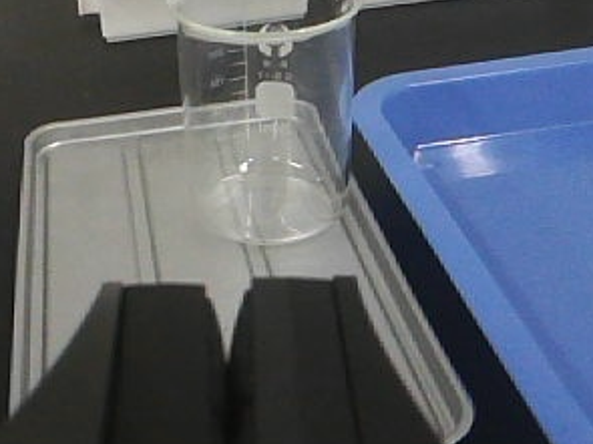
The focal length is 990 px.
| farthest of the spot at pixel x=581, y=25 and the spot at pixel x=380, y=197 | the spot at pixel x=581, y=25 |
| sensor-to-spot at pixel x=487, y=402 distance | 33.6 cm |
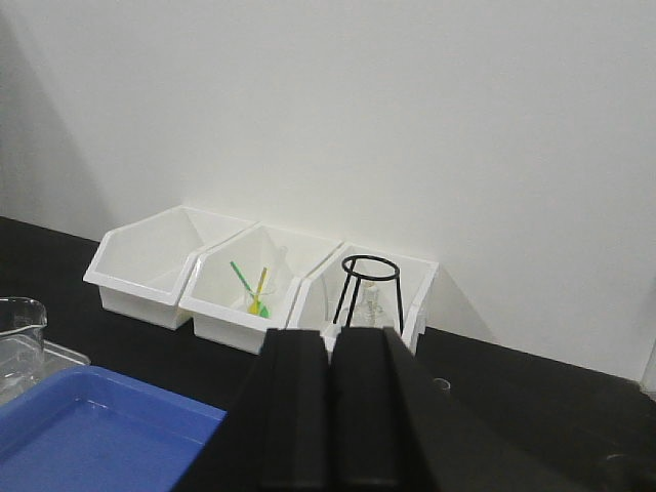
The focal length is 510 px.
| farthest of the spot at pixel x=295, y=316 and the spot at pixel x=396, y=101 | the spot at pixel x=396, y=101 |
| sensor-to-spot at pixel x=150, y=256 distance | 84.4 cm |
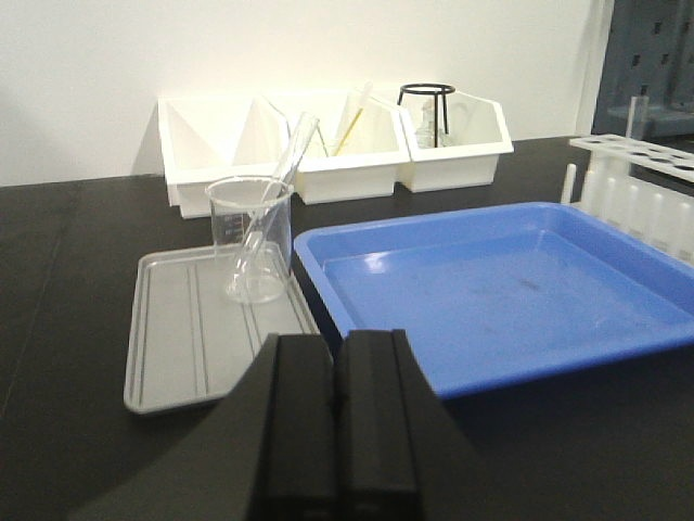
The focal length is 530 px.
| farthest of the spot at pixel x=342, y=266 and the spot at pixel x=175, y=142 | the spot at pixel x=175, y=142 |
| sensor-to-spot at pixel x=128, y=371 distance | 38.3 cm |
